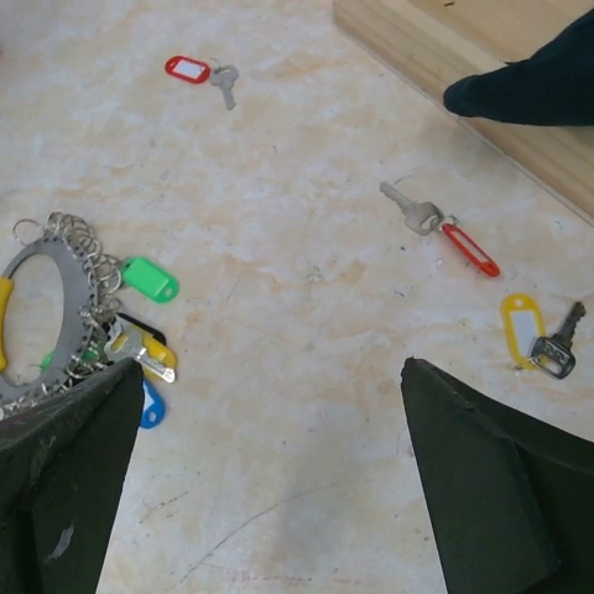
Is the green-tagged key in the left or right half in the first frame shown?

left

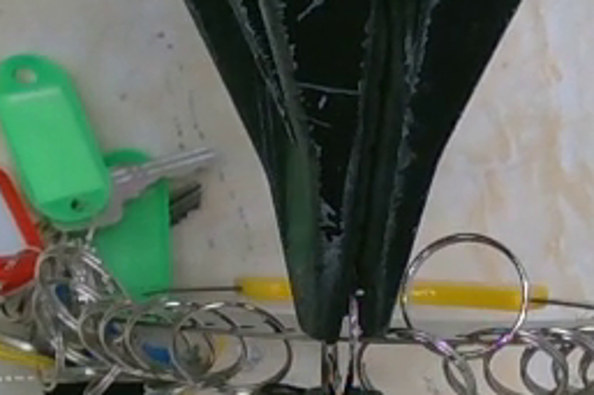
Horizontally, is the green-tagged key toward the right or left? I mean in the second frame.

left

